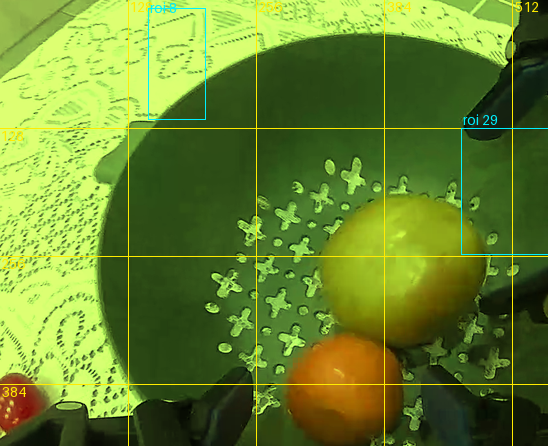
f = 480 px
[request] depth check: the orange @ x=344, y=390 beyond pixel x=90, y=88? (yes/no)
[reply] no
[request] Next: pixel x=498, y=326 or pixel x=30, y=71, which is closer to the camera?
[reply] pixel x=498, y=326
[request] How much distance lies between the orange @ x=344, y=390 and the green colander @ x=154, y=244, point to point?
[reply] 99 mm
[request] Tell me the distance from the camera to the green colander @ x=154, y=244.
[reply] 199 mm
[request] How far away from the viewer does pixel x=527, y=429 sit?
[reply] 79 mm
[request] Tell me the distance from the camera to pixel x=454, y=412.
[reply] 103 mm
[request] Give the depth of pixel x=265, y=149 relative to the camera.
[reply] 246 mm
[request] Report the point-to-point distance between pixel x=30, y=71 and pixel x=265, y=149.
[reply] 304 mm
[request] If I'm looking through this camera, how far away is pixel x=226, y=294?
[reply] 240 mm
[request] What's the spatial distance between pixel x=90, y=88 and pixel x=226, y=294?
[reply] 233 mm
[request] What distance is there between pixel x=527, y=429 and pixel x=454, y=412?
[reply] 26 mm
